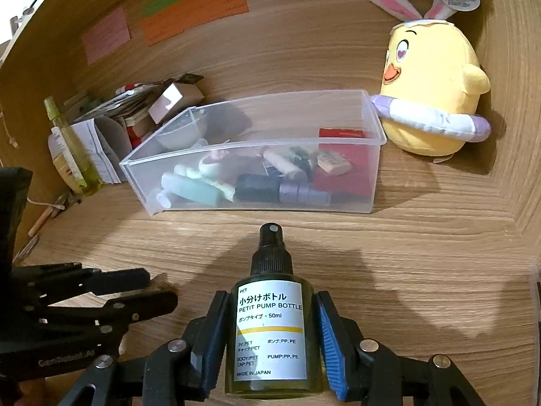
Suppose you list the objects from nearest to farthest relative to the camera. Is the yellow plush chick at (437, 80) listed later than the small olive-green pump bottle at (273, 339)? yes
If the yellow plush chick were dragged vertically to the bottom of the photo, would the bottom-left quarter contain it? no
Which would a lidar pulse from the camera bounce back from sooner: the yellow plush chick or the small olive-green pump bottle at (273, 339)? the small olive-green pump bottle
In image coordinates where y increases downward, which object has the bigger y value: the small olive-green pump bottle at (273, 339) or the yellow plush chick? the small olive-green pump bottle
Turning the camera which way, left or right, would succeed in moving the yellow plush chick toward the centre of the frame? right
